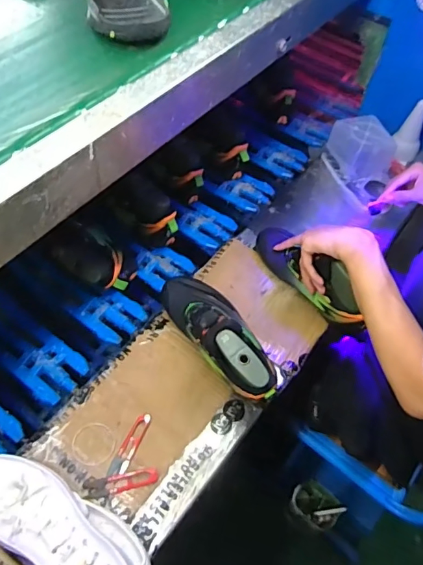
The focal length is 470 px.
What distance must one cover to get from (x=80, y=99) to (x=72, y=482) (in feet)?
1.663

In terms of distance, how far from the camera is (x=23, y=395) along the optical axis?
0.916 meters

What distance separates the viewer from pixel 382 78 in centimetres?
106.1

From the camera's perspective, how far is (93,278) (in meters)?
0.821

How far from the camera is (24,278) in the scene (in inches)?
34.36

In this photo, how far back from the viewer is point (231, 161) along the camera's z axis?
102.2 cm

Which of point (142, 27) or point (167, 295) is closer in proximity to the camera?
point (142, 27)

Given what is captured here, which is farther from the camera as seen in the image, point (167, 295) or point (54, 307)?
point (54, 307)

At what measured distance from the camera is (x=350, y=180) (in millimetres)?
999

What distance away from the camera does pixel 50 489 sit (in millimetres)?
602

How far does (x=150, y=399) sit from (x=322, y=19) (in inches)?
27.65

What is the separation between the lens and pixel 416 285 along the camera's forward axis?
2.611 ft

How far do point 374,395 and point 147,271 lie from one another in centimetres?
48.8

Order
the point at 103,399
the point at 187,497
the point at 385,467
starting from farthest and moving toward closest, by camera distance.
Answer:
the point at 385,467 > the point at 103,399 > the point at 187,497

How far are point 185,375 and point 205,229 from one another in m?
0.346

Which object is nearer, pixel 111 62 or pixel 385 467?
pixel 111 62

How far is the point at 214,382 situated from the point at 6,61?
0.536 meters

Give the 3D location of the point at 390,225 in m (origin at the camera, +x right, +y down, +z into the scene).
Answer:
(0.372, -0.119, 0.990)

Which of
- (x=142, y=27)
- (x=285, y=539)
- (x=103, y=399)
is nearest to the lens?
(x=142, y=27)

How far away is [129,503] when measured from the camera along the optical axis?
2.133 ft

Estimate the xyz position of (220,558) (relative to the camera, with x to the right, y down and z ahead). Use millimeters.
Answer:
(25, 752, 1284)

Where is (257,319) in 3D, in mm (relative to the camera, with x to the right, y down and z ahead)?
(81, 64, 828)

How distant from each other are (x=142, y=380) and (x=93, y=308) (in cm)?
19.1
